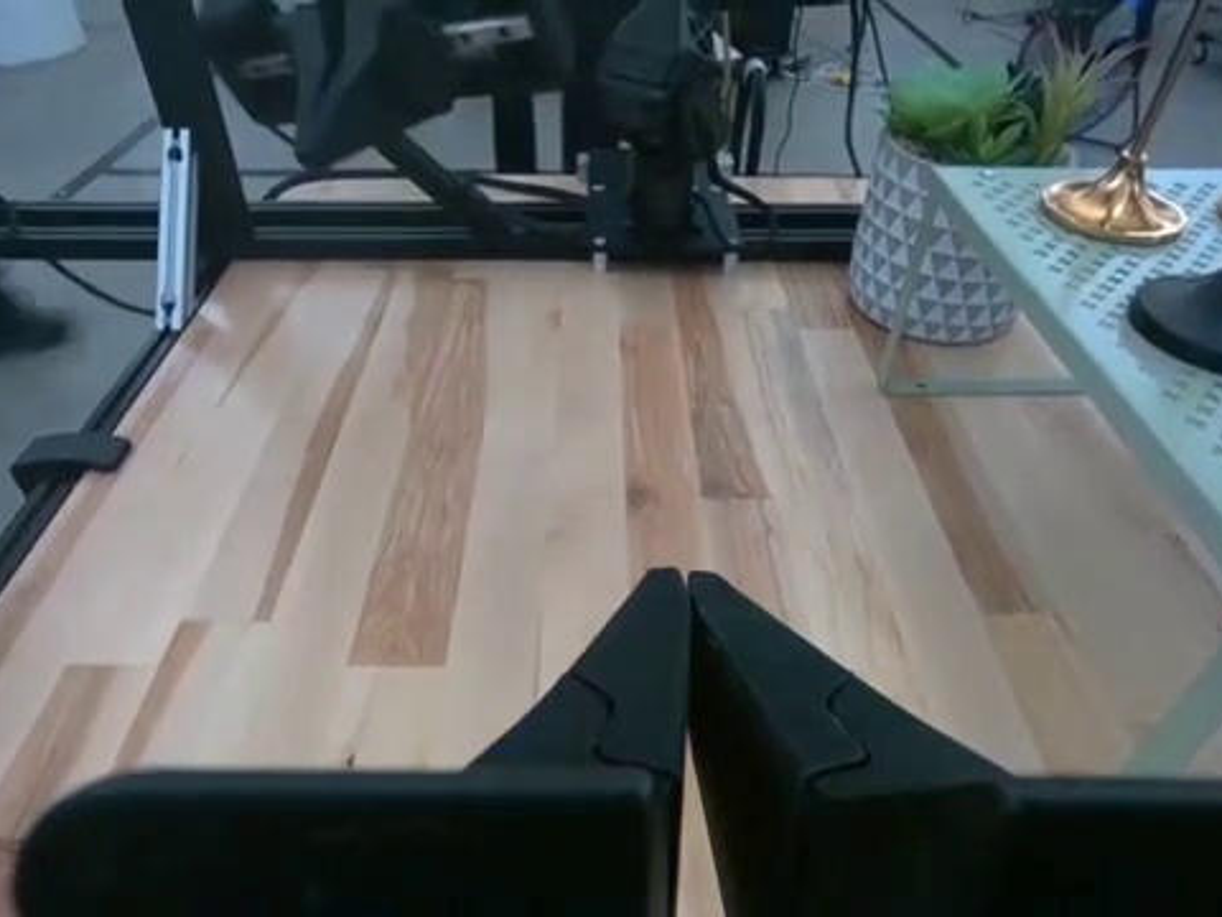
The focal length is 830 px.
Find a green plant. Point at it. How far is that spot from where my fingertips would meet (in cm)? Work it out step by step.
Where the fingertips would meet: pixel (687, 603), depth ≈ 10.9 cm
Green plant: pixel (976, 115), depth ≈ 52.9 cm
Ahead = object depth - fingertip depth = 52.9 - 10.9 = 42.0 cm
Right of the fingertips ≈ 22.7 cm
Down from the fingertips ≈ -24.1 cm
Straight-line distance = sqrt(ahead^2 + right^2 + down^2) = sqrt(42.0^2 + 22.7^2 + (-24.1)^2) = 53.5 cm
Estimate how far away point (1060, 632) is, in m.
0.403
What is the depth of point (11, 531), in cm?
44.1
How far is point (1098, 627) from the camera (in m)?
0.406
